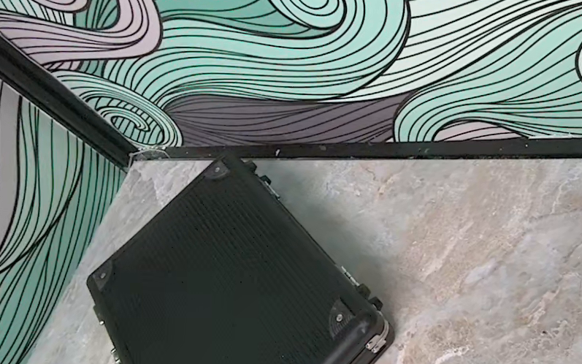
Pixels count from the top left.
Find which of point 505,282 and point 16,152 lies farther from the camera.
point 16,152
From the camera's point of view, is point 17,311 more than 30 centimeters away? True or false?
True.
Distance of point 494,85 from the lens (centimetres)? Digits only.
48.8
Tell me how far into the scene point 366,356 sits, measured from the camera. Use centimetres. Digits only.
43.6
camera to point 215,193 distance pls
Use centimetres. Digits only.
60.2
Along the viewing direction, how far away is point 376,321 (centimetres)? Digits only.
42.8
